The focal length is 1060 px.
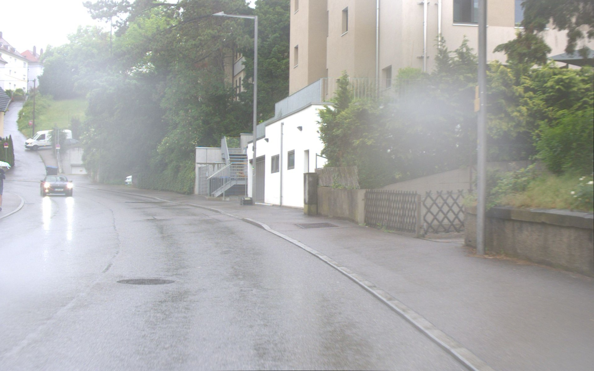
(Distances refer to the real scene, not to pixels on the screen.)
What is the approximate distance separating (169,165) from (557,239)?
58.1 metres

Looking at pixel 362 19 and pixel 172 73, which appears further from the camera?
pixel 172 73

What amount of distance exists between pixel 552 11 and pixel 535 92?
11.6m

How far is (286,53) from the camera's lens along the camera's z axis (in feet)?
209

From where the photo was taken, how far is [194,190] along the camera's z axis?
211 feet

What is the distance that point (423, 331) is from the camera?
1029 cm

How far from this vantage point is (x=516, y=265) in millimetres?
15827

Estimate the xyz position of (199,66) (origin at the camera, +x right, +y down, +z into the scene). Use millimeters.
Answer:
(-5849, -7000, 65055)

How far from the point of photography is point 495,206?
56.7 ft

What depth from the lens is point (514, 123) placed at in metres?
26.2

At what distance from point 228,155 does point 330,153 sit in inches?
1032

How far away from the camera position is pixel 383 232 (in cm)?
2488

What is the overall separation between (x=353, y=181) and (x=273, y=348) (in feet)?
66.0

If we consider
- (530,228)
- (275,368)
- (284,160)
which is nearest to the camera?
(275,368)

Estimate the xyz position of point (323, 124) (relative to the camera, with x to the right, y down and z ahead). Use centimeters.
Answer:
(100, -201, 3733)

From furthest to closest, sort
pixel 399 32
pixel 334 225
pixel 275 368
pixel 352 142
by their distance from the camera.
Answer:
pixel 399 32
pixel 352 142
pixel 334 225
pixel 275 368

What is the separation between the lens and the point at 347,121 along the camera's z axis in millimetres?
30364

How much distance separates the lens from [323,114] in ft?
123

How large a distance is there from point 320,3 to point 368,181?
25.8 metres

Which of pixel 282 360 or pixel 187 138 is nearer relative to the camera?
pixel 282 360

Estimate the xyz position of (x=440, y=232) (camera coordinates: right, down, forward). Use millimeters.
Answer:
(3078, 1061, 22465)

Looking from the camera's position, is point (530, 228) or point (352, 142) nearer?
point (530, 228)

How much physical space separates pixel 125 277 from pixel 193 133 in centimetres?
4882
